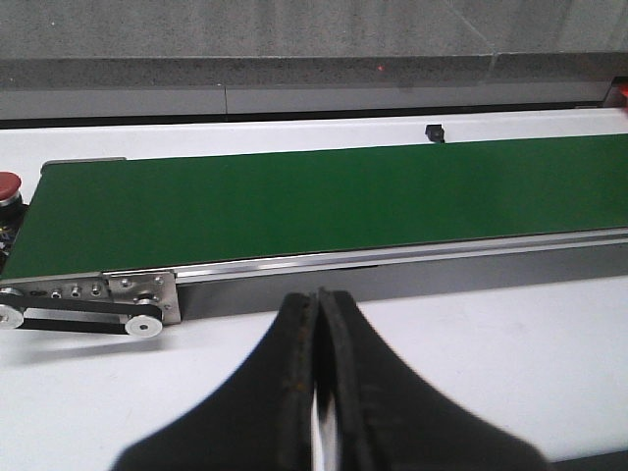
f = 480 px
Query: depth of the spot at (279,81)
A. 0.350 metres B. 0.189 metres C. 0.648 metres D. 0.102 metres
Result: C. 0.648 metres
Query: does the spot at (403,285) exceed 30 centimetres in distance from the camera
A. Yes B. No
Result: A. Yes
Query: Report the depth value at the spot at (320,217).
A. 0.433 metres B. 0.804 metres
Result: A. 0.433 metres
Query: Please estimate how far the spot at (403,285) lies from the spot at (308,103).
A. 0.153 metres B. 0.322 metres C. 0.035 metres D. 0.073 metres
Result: B. 0.322 metres
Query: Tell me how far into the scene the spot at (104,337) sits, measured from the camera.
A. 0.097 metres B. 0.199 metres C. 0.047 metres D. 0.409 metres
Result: D. 0.409 metres
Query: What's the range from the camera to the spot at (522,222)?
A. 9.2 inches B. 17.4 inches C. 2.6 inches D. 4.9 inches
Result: B. 17.4 inches
